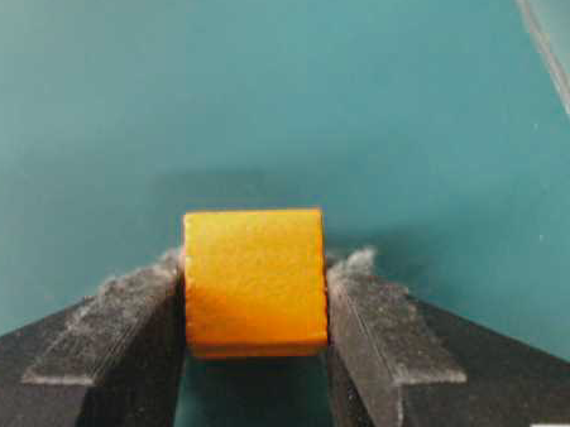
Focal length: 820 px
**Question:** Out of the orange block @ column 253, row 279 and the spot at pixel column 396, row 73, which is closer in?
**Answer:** the orange block @ column 253, row 279

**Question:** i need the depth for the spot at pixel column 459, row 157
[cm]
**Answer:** 18.8 centimeters

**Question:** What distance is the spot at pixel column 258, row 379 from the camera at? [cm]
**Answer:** 16.7 centimeters

